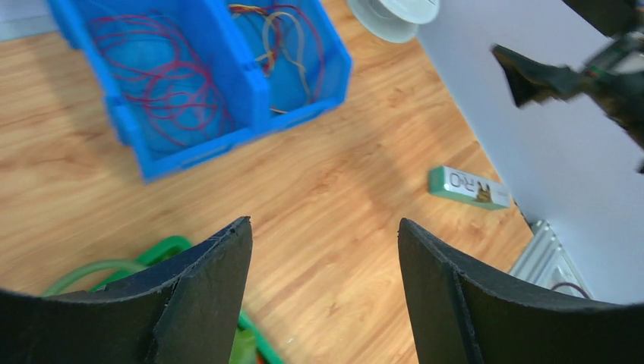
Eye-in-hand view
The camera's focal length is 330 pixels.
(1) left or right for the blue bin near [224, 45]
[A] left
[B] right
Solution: A
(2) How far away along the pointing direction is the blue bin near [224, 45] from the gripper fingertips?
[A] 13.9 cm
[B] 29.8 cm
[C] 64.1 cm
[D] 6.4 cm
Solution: B
